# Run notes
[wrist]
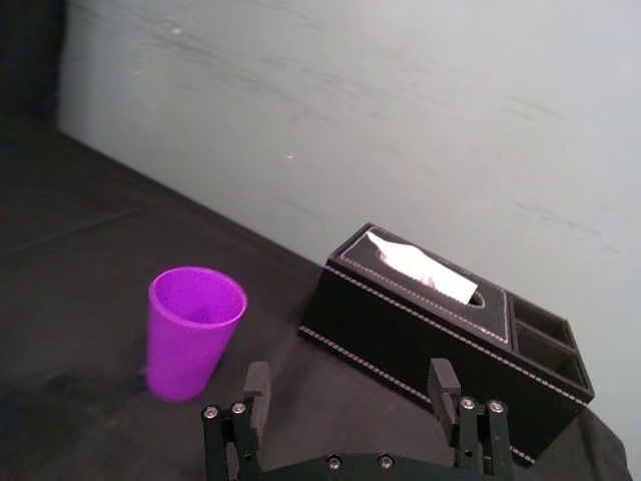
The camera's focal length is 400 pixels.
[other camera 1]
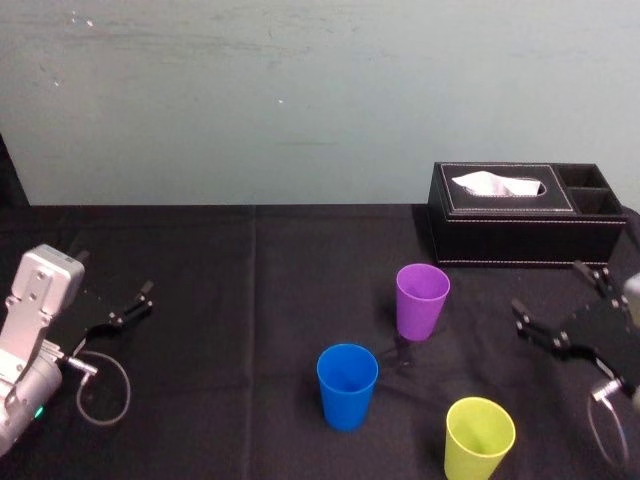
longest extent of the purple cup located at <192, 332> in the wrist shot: 0.094 m
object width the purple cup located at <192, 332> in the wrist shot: 0.057 m
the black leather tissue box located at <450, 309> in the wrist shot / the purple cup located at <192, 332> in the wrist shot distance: 0.215 m
